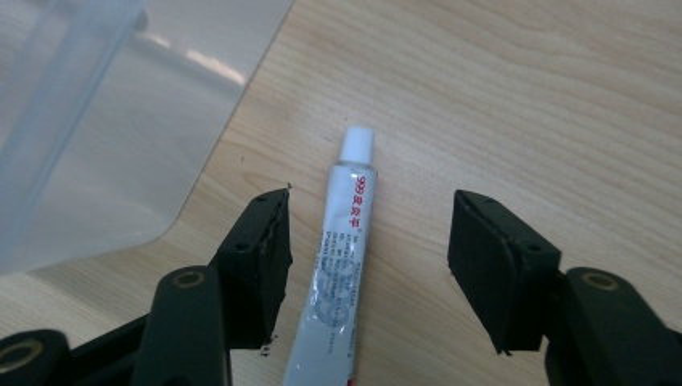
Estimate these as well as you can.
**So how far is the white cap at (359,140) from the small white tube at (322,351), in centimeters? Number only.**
9.4

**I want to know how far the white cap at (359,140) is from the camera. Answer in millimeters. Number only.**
155

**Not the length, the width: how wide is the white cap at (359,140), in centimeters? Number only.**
1.3

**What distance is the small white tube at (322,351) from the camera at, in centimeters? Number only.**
15.3

